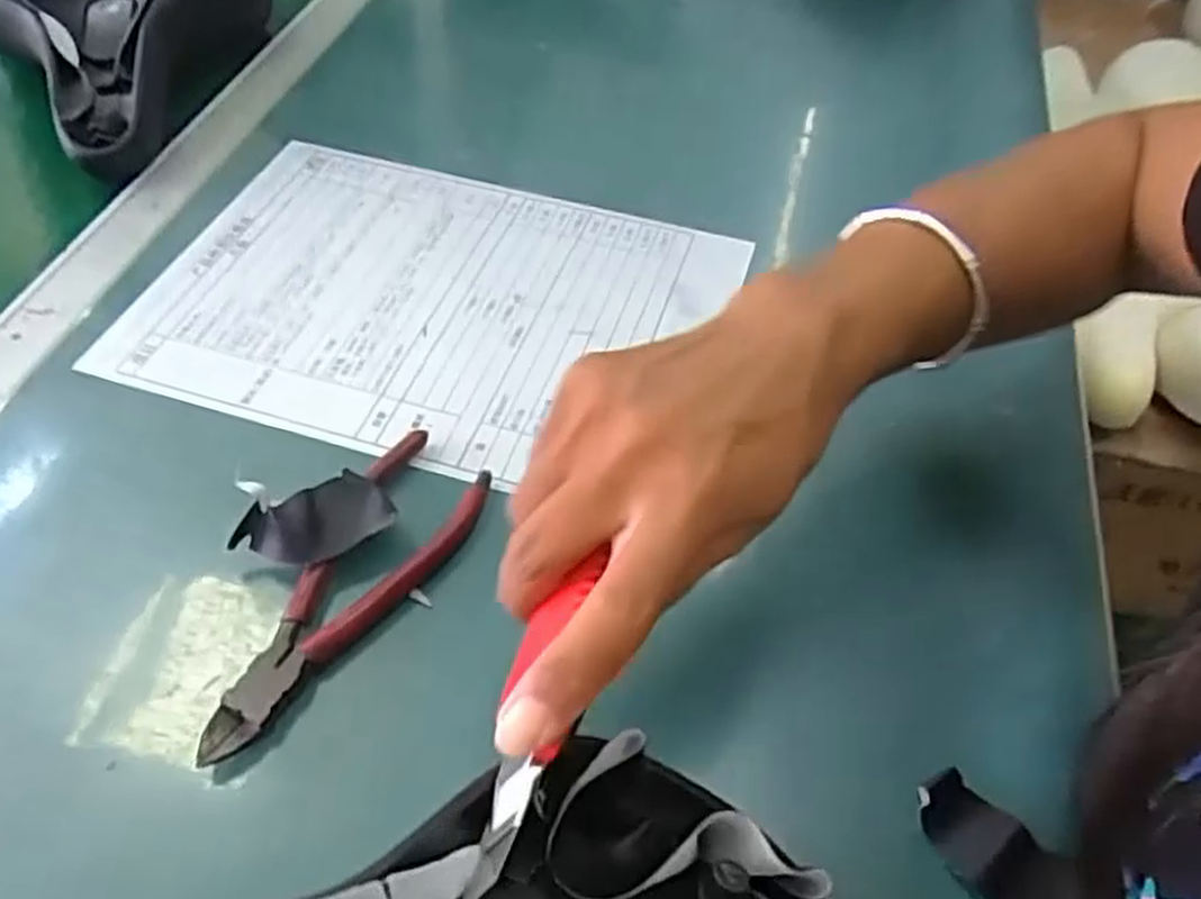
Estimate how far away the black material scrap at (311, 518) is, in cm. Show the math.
Opposite edges: (231, 534), (396, 516)
Actual size across the line of sight ≈ 6.8 cm
Size in the image = √((396 - 231)² + (534 - 516)²) = 166 px
Focal length ≈ 890 px
Depth = focal length · actual size / size in the image = 890 · 6.8 / 166 = 36.5 cm
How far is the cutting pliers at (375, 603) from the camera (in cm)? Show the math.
Opposite edges: (421, 432), (200, 767)
Actual size across the line of sight ≈ 16.0 cm
Size in the image = √((421 - 200)² + (767 - 432)²) = 401 px
Depth = focal length · actual size / size in the image = 890 · 16.0 / 401 = 35.5 cm
